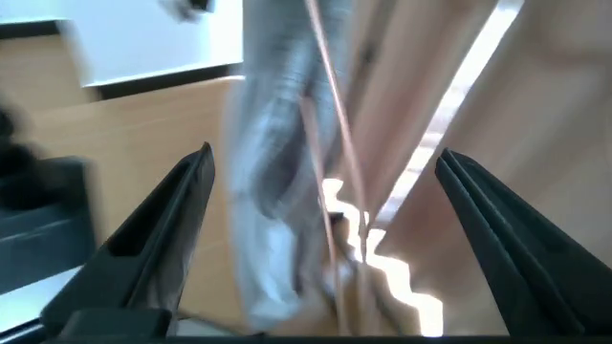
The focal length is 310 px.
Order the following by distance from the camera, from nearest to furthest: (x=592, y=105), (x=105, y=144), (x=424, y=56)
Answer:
(x=592, y=105) < (x=424, y=56) < (x=105, y=144)

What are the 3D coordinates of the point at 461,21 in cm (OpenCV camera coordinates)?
(32.5, -31.5, 63.6)

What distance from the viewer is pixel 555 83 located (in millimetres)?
555

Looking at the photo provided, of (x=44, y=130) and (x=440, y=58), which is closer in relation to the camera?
(x=440, y=58)

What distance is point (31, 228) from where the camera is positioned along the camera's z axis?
436 mm

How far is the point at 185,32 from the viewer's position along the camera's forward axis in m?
1.757

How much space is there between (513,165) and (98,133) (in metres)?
1.766

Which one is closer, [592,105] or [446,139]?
[592,105]

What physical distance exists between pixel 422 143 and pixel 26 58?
242.2cm

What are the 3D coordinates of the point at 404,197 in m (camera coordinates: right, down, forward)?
(0.323, 0.077, 0.997)

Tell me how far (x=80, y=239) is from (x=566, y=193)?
33.78 inches

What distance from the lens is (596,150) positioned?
53.3 centimetres

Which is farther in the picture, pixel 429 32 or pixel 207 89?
pixel 207 89

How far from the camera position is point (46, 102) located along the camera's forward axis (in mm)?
1679

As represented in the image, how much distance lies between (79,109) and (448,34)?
1831mm

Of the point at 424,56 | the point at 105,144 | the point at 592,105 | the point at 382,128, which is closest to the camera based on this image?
the point at 592,105

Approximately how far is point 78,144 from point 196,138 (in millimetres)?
564

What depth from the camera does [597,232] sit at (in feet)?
1.977

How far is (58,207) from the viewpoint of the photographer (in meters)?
0.460

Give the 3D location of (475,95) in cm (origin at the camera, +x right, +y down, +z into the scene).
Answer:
(36.3, -16.6, 65.3)

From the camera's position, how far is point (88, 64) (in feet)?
5.285

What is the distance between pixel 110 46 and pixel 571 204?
1974 mm

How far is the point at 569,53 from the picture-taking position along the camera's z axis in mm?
516
